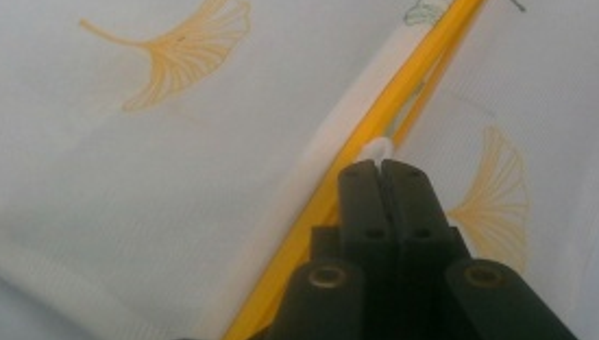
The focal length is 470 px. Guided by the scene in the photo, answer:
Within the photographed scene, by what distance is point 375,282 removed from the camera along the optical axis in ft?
0.263

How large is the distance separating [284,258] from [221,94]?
66mm

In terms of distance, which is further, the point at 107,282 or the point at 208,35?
the point at 208,35

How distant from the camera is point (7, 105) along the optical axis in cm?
16.3

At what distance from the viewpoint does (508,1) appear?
0.206m

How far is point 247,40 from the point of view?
18.4 centimetres

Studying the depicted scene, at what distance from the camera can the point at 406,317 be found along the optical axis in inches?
3.13

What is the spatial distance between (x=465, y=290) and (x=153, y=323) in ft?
0.334

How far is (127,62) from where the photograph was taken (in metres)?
0.174

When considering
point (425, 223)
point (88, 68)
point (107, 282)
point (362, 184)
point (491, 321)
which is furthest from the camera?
point (88, 68)

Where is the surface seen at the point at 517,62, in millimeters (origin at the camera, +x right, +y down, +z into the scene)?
(92, -46, 193)

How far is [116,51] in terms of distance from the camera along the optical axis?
17.6 cm

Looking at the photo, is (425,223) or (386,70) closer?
(425,223)

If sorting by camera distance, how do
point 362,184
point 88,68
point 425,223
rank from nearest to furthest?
point 425,223
point 362,184
point 88,68

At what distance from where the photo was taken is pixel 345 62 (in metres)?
0.184

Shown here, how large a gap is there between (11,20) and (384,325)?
0.564ft

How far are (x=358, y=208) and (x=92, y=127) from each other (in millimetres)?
109

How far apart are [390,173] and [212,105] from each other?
83mm

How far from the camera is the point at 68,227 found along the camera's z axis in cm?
14.8

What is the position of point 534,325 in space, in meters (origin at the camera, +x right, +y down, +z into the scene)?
(0.031, 0.020, 0.059)

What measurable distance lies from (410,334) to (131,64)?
0.459 ft

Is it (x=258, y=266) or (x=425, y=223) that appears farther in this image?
(x=258, y=266)

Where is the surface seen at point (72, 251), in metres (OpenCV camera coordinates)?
(-0.067, 0.024, 0.146)
